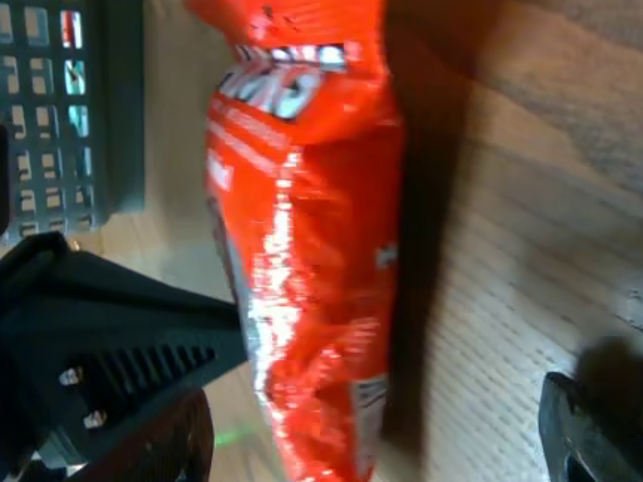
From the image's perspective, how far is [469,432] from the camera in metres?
0.12

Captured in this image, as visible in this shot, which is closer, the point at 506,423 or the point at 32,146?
the point at 506,423

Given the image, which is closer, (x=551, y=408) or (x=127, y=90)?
(x=551, y=408)

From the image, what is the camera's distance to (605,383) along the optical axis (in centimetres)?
8.4

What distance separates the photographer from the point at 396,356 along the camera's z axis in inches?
5.57

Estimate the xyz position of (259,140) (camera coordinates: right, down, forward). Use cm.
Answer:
(-1.4, -2.3, 11.3)

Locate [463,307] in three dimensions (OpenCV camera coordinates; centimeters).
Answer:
(3.5, 1.6, 11.5)

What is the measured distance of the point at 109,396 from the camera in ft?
0.59

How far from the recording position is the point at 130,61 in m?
0.42

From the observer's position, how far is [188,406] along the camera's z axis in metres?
0.09

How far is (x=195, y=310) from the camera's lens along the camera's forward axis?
7.04 inches

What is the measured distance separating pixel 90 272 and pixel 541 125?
163 mm

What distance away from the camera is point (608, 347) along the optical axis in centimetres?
8.3

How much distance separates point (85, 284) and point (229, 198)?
8.5 centimetres

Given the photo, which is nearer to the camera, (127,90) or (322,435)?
(322,435)

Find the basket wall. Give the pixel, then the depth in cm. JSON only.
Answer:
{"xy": [12, 84], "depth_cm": 38.5}

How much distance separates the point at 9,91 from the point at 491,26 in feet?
1.32
